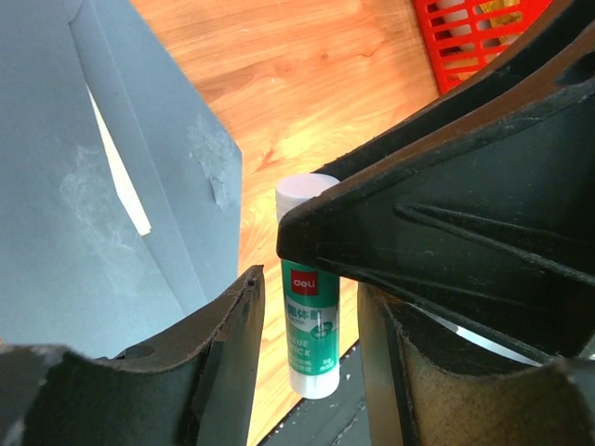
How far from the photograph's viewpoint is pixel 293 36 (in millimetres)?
326

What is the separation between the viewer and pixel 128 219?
9.87 inches

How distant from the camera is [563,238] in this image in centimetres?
8.7

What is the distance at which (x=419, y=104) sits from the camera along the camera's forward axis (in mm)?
448

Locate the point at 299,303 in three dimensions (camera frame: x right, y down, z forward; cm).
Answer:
(0.1, 2.5, 12.7)

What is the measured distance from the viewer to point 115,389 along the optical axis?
0.043 m

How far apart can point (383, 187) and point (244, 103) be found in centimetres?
23.0

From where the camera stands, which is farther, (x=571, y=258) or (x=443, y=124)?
(x=443, y=124)

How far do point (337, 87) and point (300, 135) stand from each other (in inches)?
2.48

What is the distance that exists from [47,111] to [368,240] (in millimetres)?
203

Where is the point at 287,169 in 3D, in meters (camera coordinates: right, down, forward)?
(-0.008, -0.044, 0.331)

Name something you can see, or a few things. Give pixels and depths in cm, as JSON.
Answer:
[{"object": "green glue stick", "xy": [312, 325], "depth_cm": 13.0}, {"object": "letter", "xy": [122, 181], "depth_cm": 24.7}]

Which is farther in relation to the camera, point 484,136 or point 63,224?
point 63,224

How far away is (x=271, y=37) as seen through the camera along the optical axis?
1.025 feet

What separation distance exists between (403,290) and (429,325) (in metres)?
0.016

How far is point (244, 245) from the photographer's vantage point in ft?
1.014

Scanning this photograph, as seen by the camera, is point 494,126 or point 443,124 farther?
point 443,124

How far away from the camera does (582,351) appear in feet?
0.283
